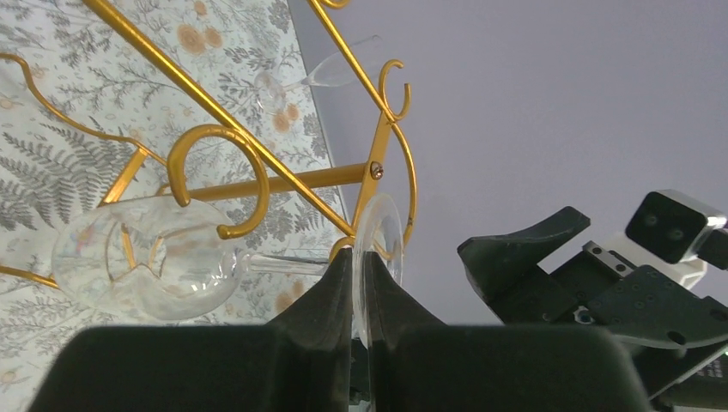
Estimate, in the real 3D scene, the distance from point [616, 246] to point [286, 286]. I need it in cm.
My estimate is 46.3 centimetres.
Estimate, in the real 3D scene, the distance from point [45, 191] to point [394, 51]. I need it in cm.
My estimate is 57.5 centimetres.
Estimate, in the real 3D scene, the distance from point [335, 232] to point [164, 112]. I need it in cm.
My estimate is 37.8 centimetres.
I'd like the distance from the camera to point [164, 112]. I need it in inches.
Roughly 17.5 inches from the viewpoint.
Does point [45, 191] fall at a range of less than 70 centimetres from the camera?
Yes
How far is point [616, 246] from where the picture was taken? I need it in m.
0.275 metres from the camera.
